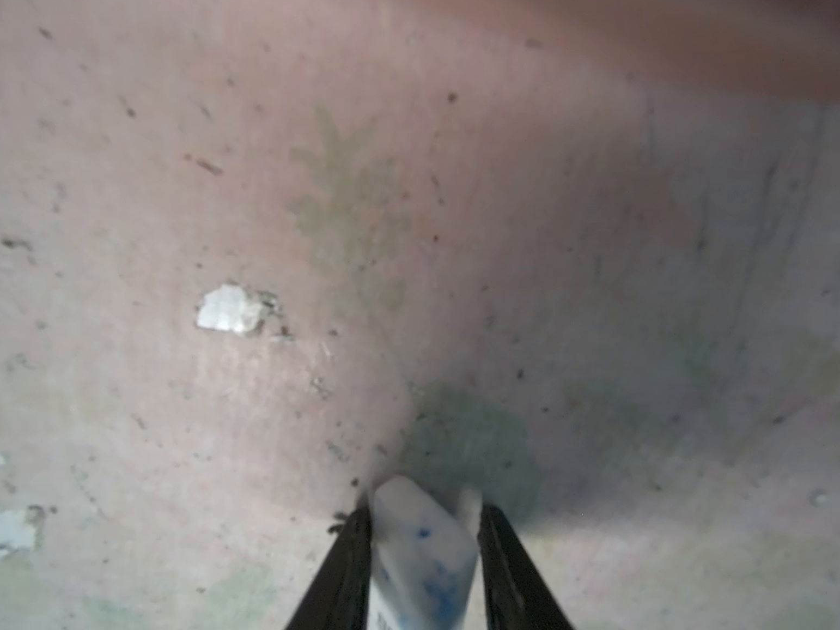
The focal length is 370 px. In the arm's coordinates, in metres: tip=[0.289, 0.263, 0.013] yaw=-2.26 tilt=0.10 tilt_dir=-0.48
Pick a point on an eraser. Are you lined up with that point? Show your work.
Eraser: pixel (423, 547)
Where the gripper would land: (419, 522)
Error right in the picture ≈ 0.001 m
Error up in the picture ≈ 0.008 m (measured in the arm's xy plane; from this camera angle, the point appears below the landing spot)
Picture right, in the arm's axes = (cos(yaw), sin(yaw)) = (cos(-2.26), sin(-2.26)) = (-0.636, -0.772)
Picture up, in the arm's axes = (-sin(yaw), cos(yaw)) = (0.772, -0.636)
Move = error right * picture right + error up * picture up = 0.001 * (-0.636, -0.772) + 0.008 * (0.772, -0.636) = (0.006, -0.006) m
Goal = tip + move = (0.289, 0.263) + (0.006, -0.006) = (0.295, 0.257) m
Length of the move = sqrt(0.006^2 + (-0.006)^2) = 0.008 m
Lined up (within 0.02 m)? 0.008 < 0.02, so yes
